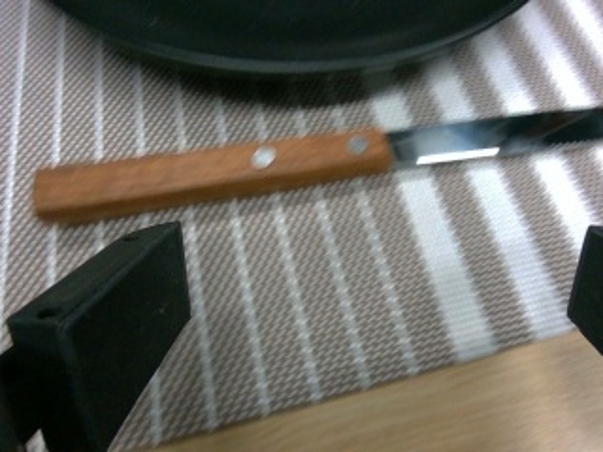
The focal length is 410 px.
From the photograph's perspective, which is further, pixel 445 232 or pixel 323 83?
pixel 323 83

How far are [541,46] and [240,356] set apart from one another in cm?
15.0

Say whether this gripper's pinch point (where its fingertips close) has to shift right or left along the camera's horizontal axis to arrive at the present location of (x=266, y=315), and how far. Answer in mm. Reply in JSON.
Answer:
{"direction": "left", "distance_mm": 30}

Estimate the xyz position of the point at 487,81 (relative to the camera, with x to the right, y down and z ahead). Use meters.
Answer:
(0.066, -0.051, 0.138)

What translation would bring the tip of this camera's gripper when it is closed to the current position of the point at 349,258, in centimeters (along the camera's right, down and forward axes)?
(-0.7, 0.2, 0.3)

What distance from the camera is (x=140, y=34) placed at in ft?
0.415

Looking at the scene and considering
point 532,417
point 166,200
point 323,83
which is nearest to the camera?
point 532,417

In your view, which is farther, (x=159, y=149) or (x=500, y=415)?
(x=159, y=149)

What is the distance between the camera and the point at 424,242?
0.116m

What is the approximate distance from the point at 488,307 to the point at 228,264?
7.2cm

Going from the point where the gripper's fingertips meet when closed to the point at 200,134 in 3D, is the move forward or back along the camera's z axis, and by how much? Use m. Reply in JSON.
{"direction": "forward", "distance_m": 0.022}

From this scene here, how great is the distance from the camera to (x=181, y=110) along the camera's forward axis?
5.42 inches

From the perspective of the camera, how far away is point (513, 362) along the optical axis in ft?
0.331

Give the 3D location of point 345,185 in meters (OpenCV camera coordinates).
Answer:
(0.014, -0.012, 0.124)

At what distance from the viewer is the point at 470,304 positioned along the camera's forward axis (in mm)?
108

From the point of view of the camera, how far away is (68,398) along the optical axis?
0.060 metres

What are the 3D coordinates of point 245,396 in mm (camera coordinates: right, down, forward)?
(-13, 42, 102)

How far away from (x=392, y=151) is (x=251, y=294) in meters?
0.060

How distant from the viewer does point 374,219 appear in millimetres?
119

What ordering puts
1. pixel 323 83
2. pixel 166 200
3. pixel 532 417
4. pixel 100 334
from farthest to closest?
1. pixel 323 83
2. pixel 166 200
3. pixel 532 417
4. pixel 100 334

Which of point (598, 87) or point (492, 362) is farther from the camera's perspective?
point (598, 87)

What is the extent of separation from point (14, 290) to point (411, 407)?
0.108 metres

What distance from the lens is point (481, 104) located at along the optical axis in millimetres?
134

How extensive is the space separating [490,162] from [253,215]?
2.99 inches

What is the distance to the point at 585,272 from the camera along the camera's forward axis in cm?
7.8

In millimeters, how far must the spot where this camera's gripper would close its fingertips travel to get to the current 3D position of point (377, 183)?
24

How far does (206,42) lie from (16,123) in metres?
0.066
